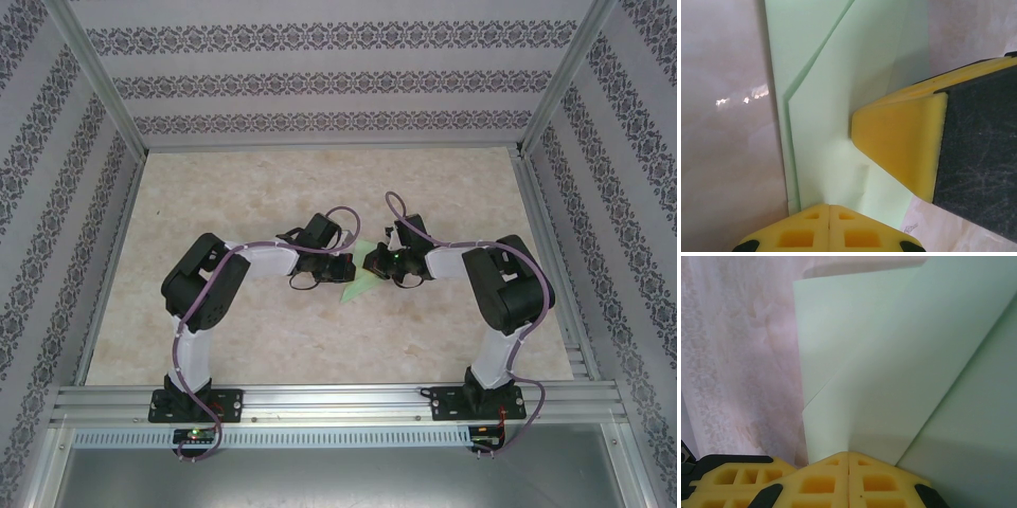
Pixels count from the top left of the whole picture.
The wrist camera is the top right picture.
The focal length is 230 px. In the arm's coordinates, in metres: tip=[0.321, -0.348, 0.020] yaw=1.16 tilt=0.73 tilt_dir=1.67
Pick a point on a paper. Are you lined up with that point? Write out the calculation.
Paper: pixel (831, 108)
Spot straight below the gripper: (825, 213)
Error right in the image ≈ 0.003 m
Error up in the image ≈ 0.044 m
Image right, in the arm's axes = (cos(yaw), sin(yaw)) = (cos(1.16), sin(1.16)) = (0.399, 0.917)
Image up, in the arm's axes = (-sin(yaw), cos(yaw)) = (-0.917, 0.399)
Move = error right · image right + error up · image up = 0.003 · (0.399, 0.917) + 0.044 · (-0.917, 0.399) = (-0.039, 0.020) m
New position = tip + move = (0.321, -0.348) + (-0.039, 0.020) = (0.282, -0.328) m
Length of the move = √((-0.039)² + 0.020²) = 0.044 m
Lined up (within 0.02 m)? 0.044 ≥ 0.02, so no
